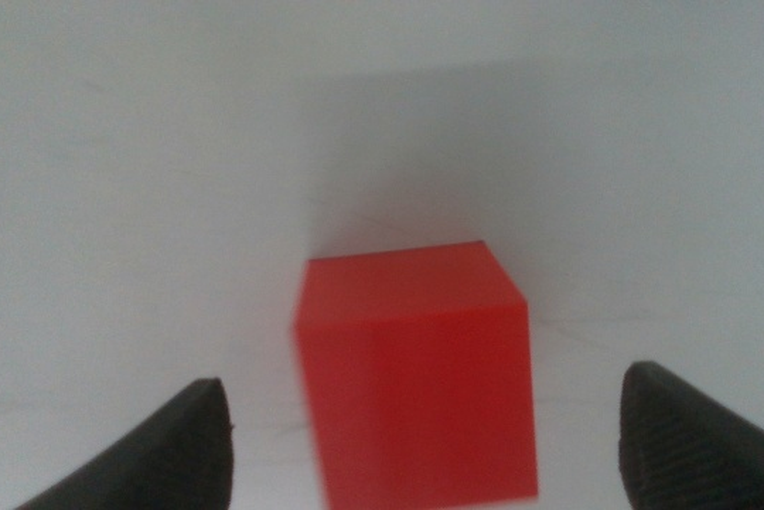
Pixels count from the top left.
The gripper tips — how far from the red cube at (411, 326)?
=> Approximately 0.9 in.
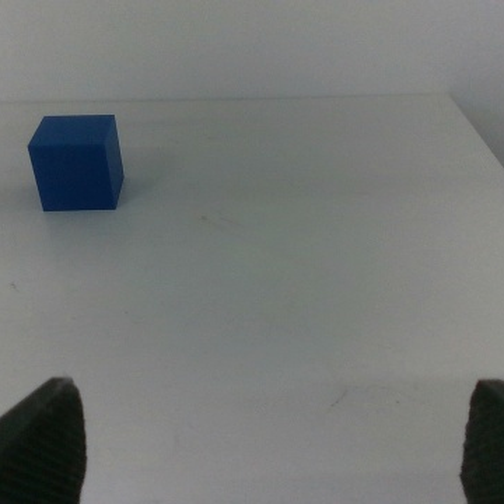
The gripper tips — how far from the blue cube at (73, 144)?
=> Approximately 13.6 in.
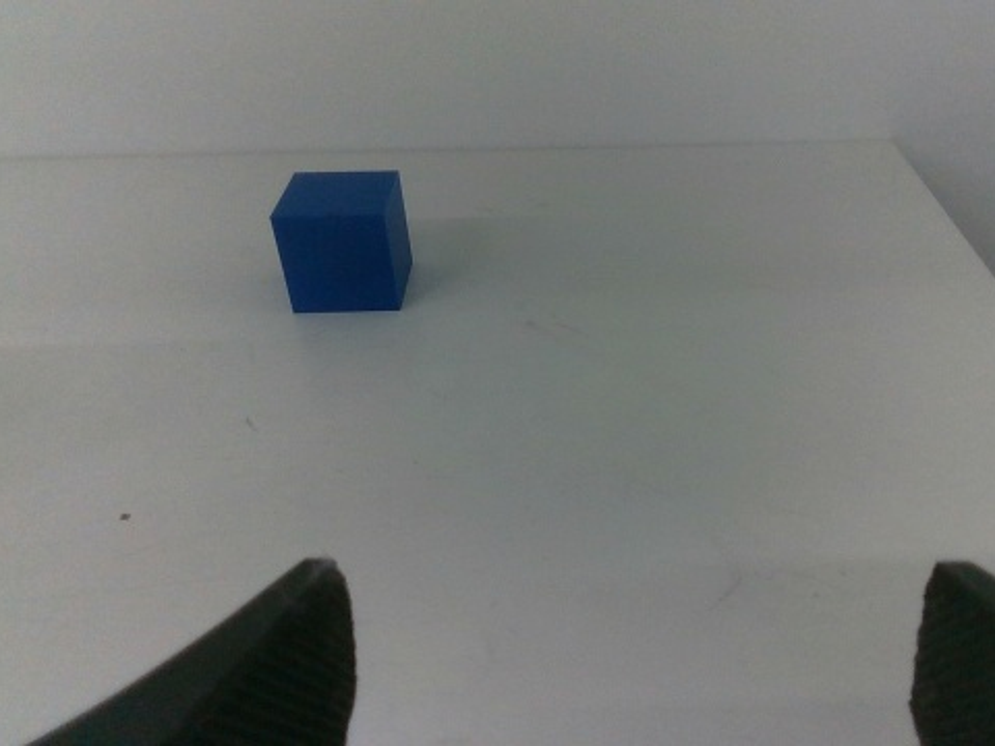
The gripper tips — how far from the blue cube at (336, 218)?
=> Approximately 13.6 in.
